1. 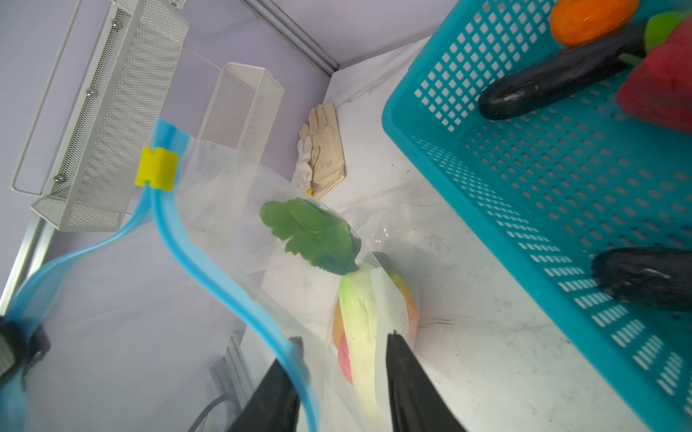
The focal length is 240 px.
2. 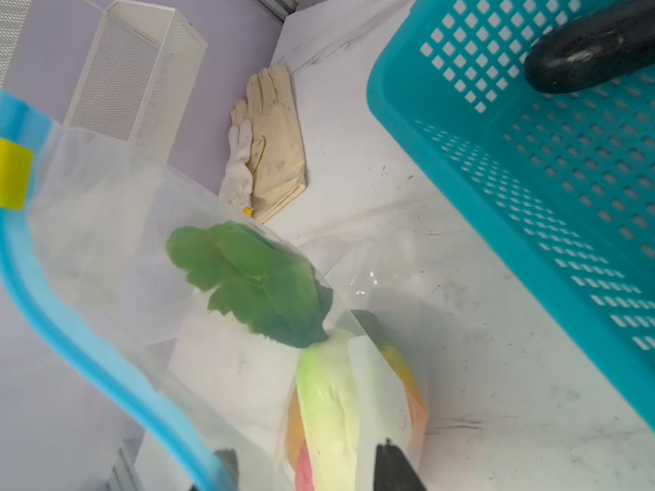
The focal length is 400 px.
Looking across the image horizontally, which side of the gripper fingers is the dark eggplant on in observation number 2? Right.
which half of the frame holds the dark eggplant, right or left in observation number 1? Right.
